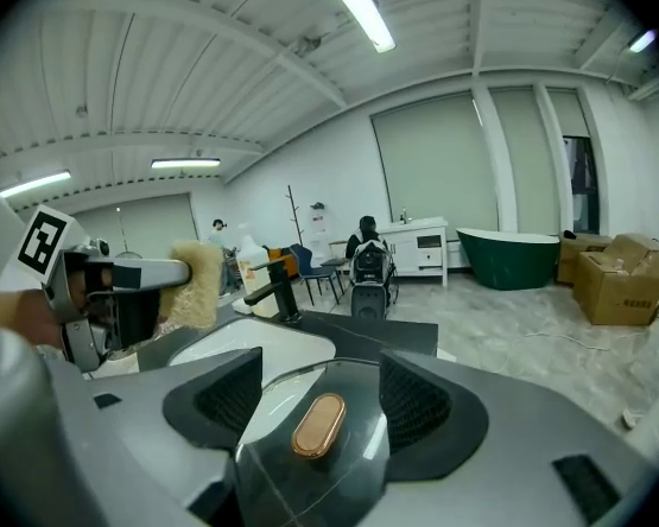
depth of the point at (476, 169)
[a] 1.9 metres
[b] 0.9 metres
a
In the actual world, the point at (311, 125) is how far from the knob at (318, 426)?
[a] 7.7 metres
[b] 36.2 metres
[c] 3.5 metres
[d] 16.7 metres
c
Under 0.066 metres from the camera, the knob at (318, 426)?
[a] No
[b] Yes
a
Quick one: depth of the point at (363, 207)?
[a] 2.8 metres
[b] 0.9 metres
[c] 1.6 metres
a
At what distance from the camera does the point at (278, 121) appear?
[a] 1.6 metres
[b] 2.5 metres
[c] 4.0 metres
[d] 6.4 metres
b
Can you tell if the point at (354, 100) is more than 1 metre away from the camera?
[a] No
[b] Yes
b
